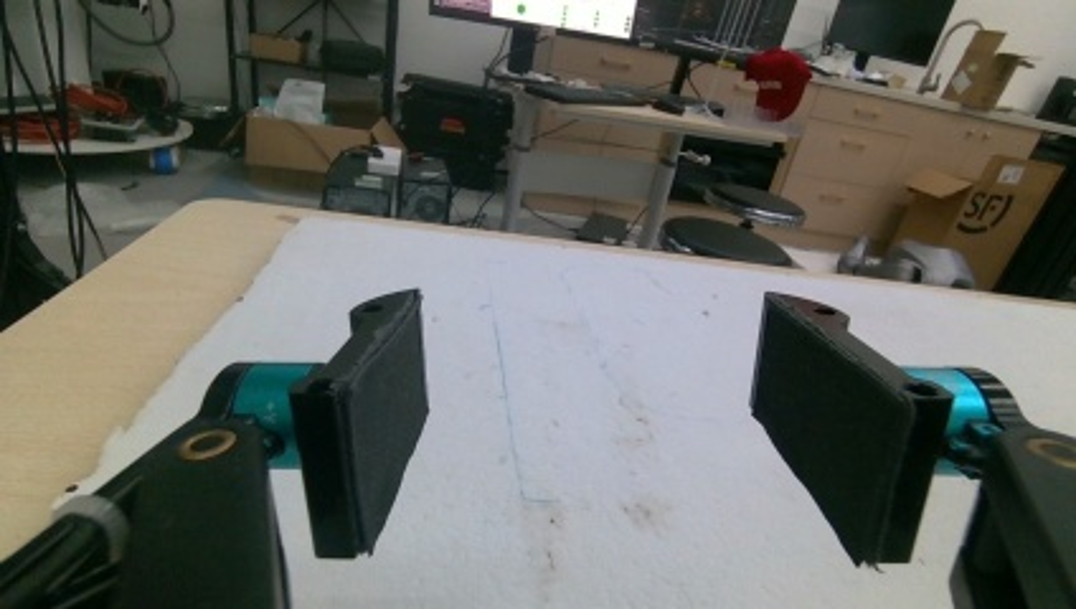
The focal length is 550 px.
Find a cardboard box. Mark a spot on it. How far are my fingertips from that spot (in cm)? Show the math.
Where the fingertips would meet: at (585, 341), depth ≈ 11.4 cm
Cardboard box: at (983, 72), depth ≈ 257.7 cm
Forward = object depth - fingertip depth = 257.7 - 11.4 = 246.3 cm
Right of the fingertips ≈ 208.8 cm
Down from the fingertips ≈ -110.5 cm
Straight-line distance = √(forward² + right² + down²) = √(246.3² + 208.8² + (-110.5)²) = 341.3 cm
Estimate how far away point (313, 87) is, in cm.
233.2
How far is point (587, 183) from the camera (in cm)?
203.4
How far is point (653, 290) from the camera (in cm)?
41.3
